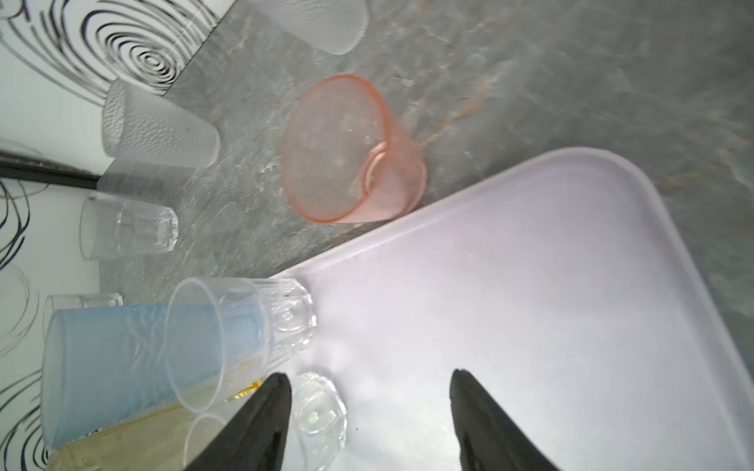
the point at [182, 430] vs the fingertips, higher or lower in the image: lower
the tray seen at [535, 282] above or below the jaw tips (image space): above
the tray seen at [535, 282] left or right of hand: right
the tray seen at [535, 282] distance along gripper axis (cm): 6.1
